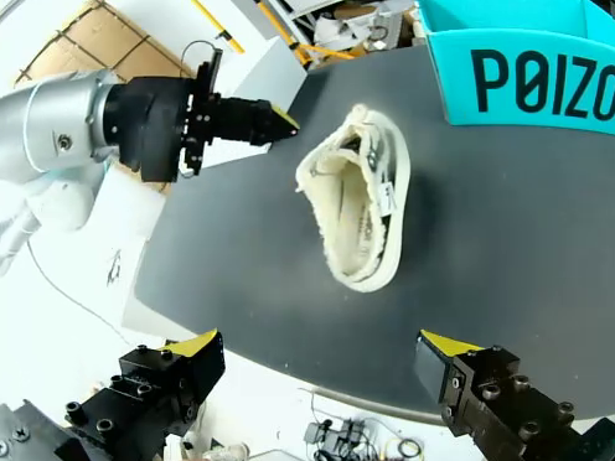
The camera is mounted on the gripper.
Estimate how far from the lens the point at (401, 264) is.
0.285 meters
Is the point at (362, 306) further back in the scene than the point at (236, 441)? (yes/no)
no
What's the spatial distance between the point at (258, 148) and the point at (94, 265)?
1.329 meters
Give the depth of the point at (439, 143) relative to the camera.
0.326 meters
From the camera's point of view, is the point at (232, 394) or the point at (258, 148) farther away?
the point at (232, 394)
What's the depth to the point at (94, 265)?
1.132 meters
